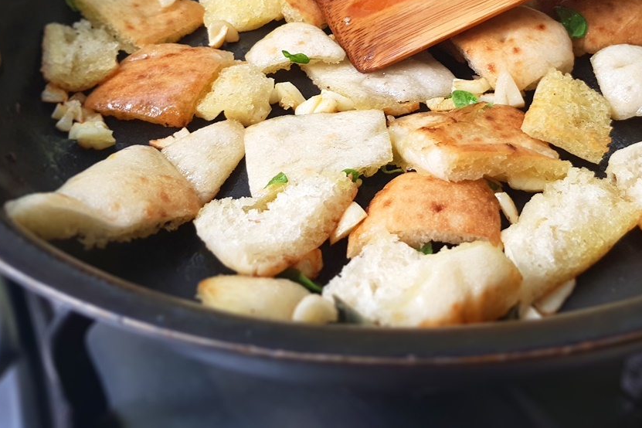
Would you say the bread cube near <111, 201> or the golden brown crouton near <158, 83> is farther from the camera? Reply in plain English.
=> The golden brown crouton is further away.
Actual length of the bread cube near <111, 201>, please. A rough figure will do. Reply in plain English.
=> close to 2 inches
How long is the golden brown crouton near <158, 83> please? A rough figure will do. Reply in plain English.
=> It's about 2 inches long.
